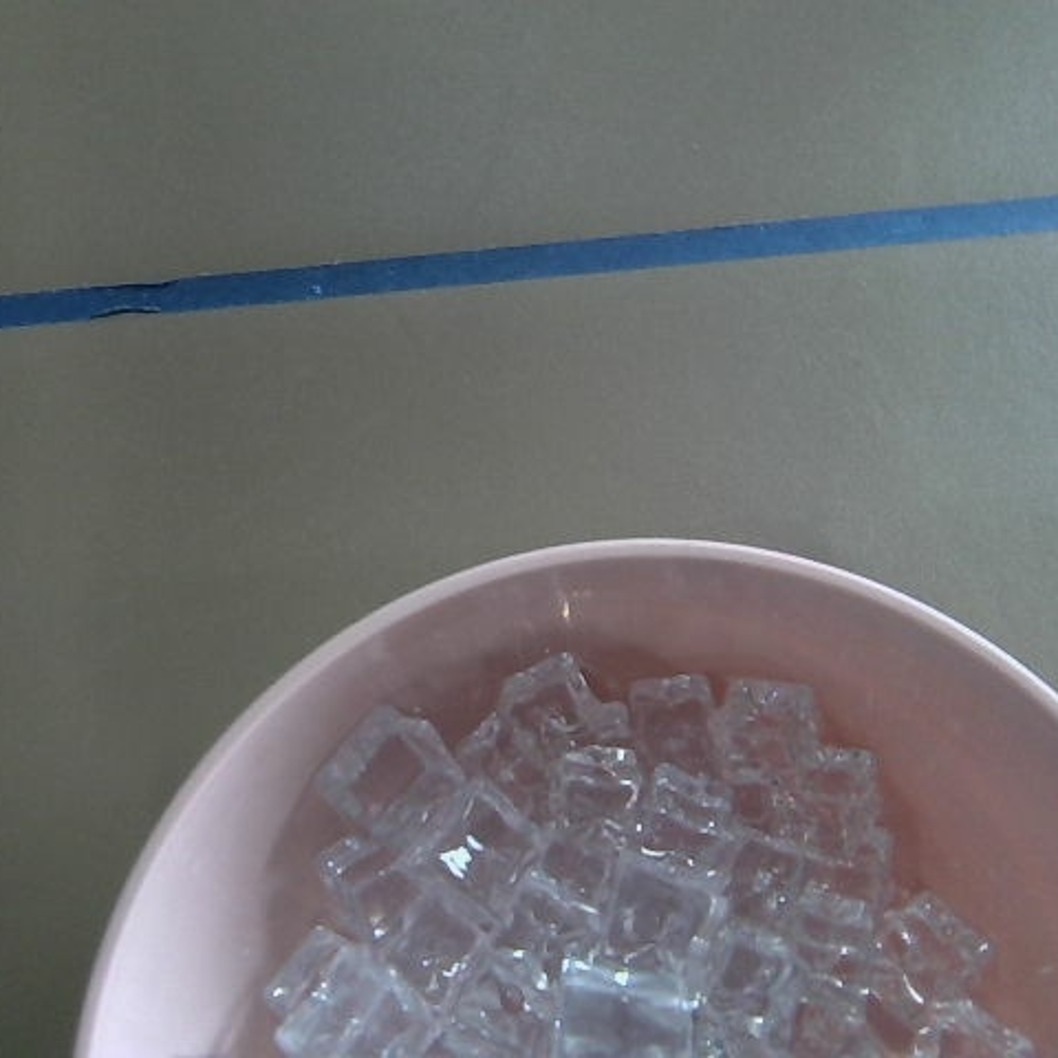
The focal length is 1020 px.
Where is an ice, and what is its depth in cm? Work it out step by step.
Location: (391, 772)
Opposite edges: (346, 819), (433, 729)
Size in the image = sqrt((433 - 346)**2 + (819 - 729)**2) = 125 px
Actual size ~ 2.9 cm
Distance from the camera = focal length * actual size / size in the image = 1020 * 2.9 / 125 = 23.7 cm
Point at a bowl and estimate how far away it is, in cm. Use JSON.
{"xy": [1019, 816], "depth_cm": 20.3}
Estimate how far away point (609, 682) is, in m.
0.243
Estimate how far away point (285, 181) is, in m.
0.302
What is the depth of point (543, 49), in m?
0.304
